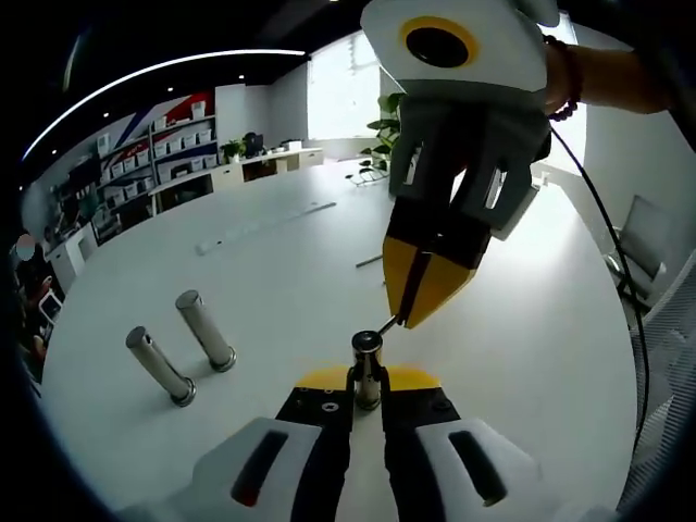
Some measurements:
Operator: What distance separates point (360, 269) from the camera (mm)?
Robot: 263 mm.
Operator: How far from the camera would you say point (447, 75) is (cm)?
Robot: 6.7 cm.
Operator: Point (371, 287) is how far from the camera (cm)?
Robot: 23.4 cm.
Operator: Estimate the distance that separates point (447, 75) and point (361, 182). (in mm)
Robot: 638 mm.
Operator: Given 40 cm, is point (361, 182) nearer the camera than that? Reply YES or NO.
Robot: NO.
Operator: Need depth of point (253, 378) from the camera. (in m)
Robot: 0.140 m.
